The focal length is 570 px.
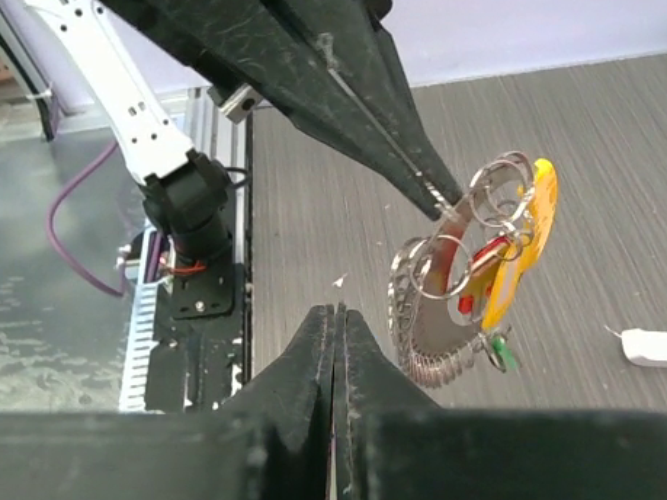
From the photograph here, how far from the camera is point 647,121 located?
0.741 meters

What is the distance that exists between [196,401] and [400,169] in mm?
464

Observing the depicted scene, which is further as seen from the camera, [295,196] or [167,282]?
[295,196]

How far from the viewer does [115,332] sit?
63.7cm

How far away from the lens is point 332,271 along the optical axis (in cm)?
65.6

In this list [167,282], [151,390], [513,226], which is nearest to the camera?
[513,226]

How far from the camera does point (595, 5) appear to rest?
2.667 ft

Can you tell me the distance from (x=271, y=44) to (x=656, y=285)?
1.875ft

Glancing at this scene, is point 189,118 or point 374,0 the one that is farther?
point 189,118

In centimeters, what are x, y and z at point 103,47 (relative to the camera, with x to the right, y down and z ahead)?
(-20.0, -17.6, 49.7)

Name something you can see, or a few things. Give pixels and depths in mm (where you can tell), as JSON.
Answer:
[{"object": "yellow tag", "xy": [528, 228], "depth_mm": 201}, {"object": "keyring", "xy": [427, 321]}, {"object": "red key", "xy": [467, 305], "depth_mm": 211}]

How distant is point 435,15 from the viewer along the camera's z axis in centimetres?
81.1

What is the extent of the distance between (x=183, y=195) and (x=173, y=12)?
16.95 inches

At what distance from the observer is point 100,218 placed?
74.3 cm

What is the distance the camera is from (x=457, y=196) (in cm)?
18.8

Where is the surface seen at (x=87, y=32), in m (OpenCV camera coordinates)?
(-0.209, -0.185, 0.488)

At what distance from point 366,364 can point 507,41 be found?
85.9 centimetres

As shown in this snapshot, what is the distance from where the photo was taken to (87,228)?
735 mm
